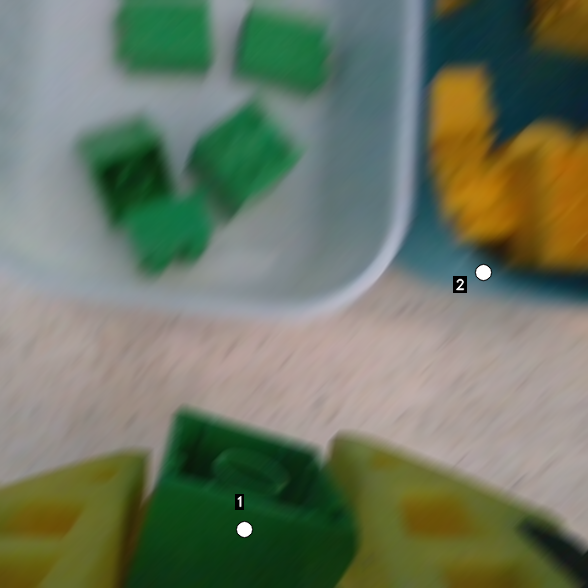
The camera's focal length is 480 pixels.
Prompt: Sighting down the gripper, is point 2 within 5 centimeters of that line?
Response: No

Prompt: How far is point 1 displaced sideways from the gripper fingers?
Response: Right 0.2 centimeters

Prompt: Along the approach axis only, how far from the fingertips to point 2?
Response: Around 9.7 centimeters

